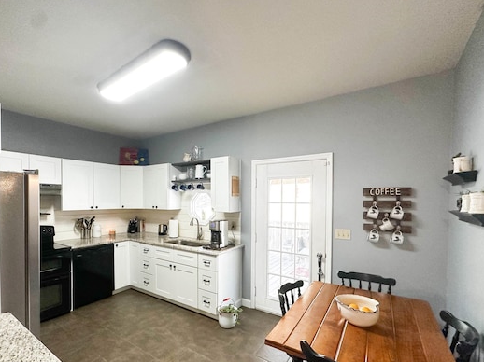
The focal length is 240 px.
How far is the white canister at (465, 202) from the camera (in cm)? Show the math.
Endpoints: (466, 193), (465, 212)
Physical span ≈ 11.7 cm
Apparent span = sqrt((466 - 465)^2 + (212 - 193)^2) = 19 px
Distance from the camera = focal length * physical span / apparent span = 240 * 11.7 / 19 = 147.8 cm
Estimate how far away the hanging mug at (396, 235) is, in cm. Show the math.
Endpoints: (398, 225), (398, 245)
Physical span ≈ 19.2 cm
Apparent span = 245 - 225 = 20 px
Distance from the camera = focal length * physical span / apparent span = 240 * 19.2 / 20 = 230.4 cm
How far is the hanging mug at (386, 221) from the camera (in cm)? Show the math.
Endpoints: (386, 212), (386, 231)
Physical span ≈ 19.2 cm
Apparent span = 231 - 212 = 19 px
Distance from the camera = focal length * physical span / apparent span = 240 * 19.2 / 19 = 242.5 cm
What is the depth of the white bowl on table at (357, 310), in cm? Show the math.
Endpoints: (337, 306), (379, 306)
Physical span ≈ 28.0 cm
Apparent span = 379 - 337 = 42 px
Distance from the camera = focal length * physical span / apparent span = 240 * 28.0 / 42 = 160.0 cm
